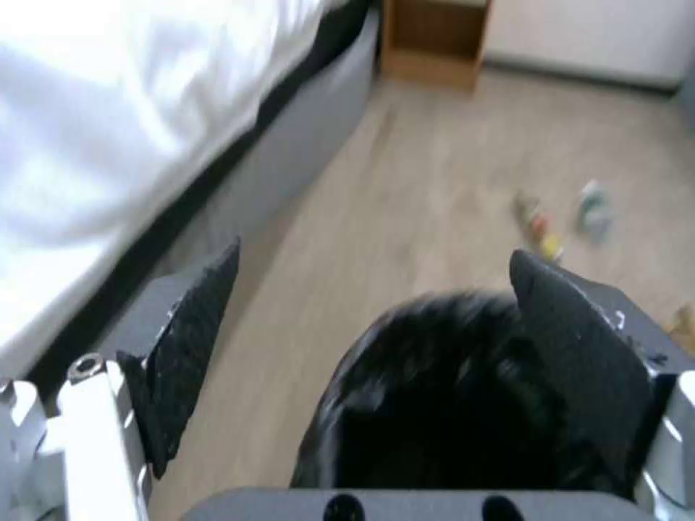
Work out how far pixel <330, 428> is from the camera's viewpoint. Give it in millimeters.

255mm

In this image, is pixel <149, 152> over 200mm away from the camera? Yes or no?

Yes

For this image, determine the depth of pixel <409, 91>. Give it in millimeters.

1429mm

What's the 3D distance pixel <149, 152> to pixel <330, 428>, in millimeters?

299mm

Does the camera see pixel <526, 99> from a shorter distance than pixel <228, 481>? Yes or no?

No

